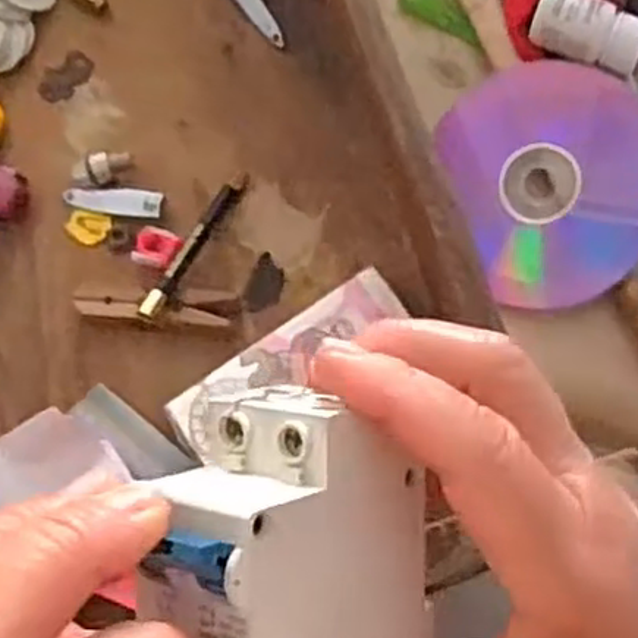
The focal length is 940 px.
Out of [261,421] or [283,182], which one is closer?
[261,421]

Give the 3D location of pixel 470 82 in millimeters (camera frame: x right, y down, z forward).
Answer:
(75, -116, 464)

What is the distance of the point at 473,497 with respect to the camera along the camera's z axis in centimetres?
19.7

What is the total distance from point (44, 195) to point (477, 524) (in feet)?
1.042

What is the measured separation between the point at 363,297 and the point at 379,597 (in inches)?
7.75

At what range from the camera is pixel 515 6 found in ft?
1.448

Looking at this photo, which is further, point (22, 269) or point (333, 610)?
point (22, 269)

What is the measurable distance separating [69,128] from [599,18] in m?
0.251

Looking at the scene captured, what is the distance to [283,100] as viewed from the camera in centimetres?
46.5

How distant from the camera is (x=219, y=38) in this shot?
1.566ft

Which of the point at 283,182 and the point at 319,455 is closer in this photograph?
the point at 319,455

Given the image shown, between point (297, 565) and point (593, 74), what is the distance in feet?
1.042

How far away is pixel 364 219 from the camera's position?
17.06 inches

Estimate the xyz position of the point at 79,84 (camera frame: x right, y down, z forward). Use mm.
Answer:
(-112, -112, 475)

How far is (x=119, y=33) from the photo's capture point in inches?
18.98

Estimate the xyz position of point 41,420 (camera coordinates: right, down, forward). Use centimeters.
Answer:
(-11.1, 4.2, 39.6)

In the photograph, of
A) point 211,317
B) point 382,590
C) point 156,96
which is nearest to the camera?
point 382,590

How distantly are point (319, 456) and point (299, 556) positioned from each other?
2.1 cm

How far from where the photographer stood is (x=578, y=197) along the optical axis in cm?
42.7

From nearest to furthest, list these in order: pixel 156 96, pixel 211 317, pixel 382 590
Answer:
pixel 382 590, pixel 211 317, pixel 156 96

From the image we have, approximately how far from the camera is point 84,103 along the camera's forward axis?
47.2cm

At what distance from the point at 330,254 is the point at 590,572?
25.3cm

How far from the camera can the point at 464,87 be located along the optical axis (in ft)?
1.522
